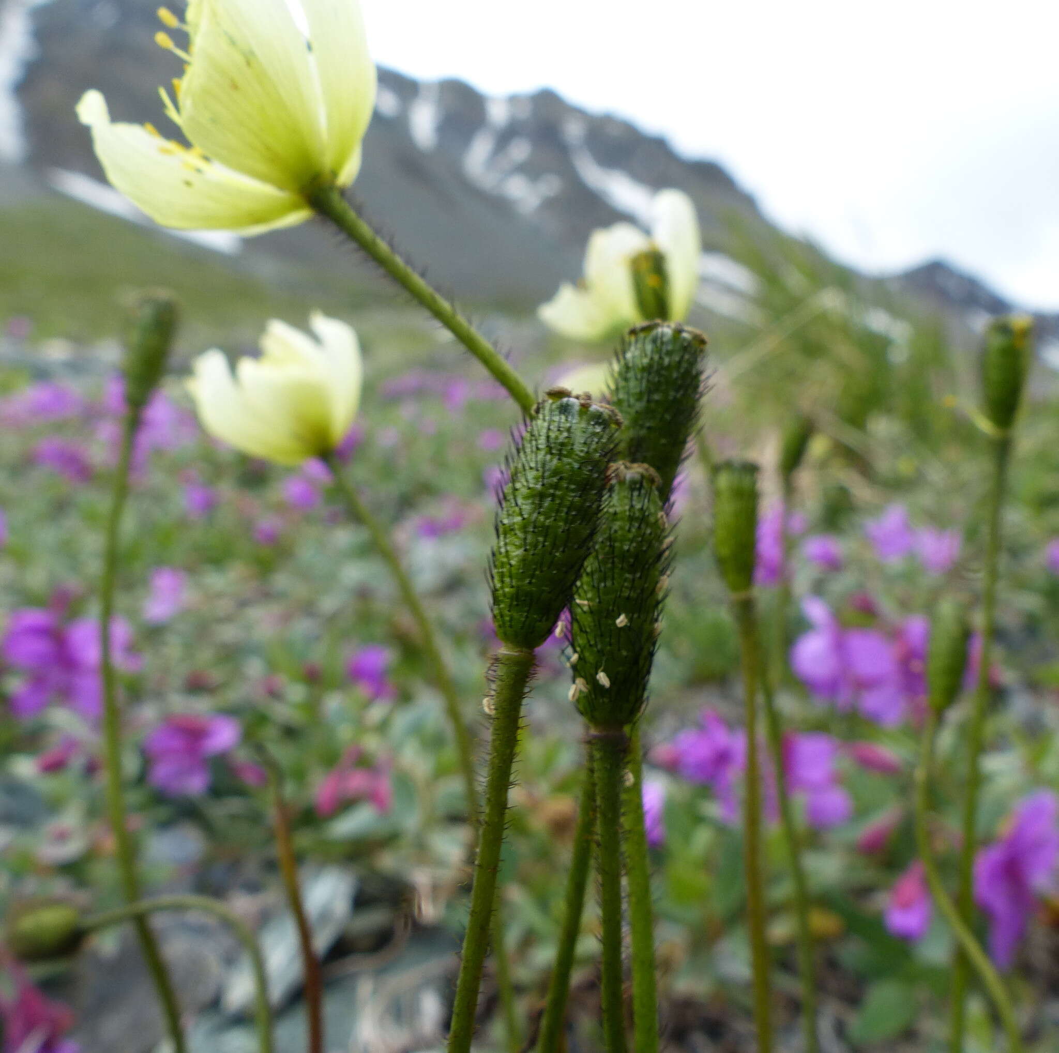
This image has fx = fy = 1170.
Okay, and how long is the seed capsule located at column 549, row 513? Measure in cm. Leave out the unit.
1.7
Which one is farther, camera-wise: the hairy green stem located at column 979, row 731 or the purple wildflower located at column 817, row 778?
purple wildflower
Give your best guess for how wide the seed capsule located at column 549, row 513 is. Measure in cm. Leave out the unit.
0.6
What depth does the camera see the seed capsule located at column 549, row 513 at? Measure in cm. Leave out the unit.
7.6
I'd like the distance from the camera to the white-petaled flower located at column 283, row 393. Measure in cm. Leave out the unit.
14.0
